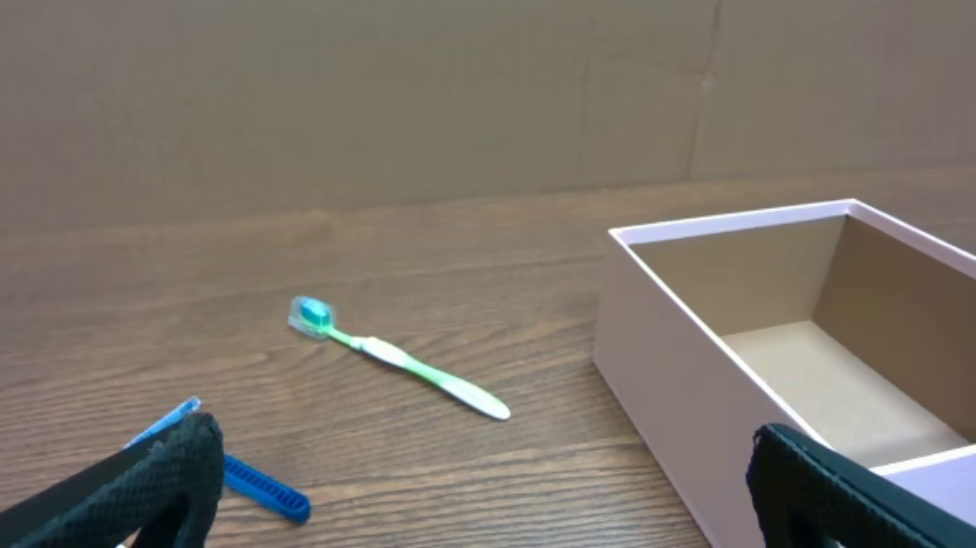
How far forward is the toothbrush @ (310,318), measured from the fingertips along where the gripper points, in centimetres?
Roughly 26.1 centimetres.
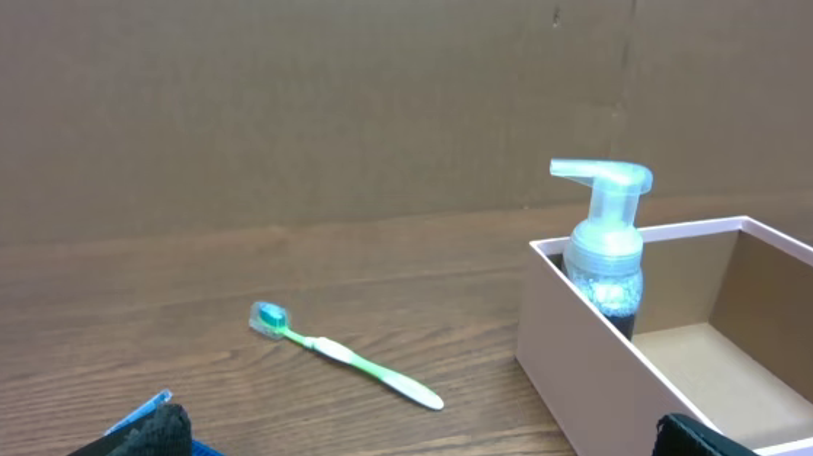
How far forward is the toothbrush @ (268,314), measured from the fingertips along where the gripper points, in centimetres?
Roughly 26.3 centimetres.
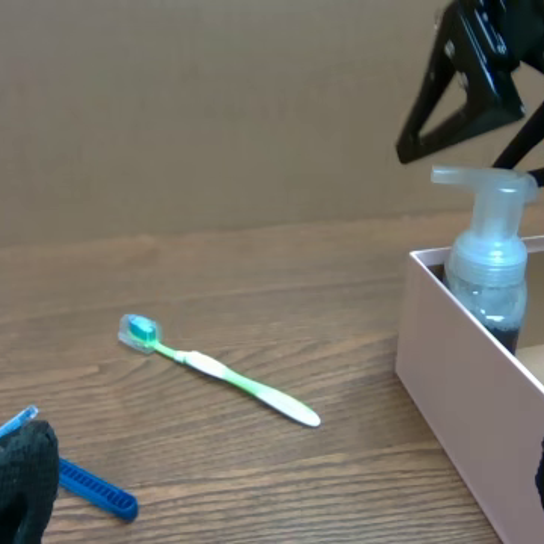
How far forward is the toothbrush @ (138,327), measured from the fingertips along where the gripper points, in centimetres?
Roughly 26.3 centimetres.
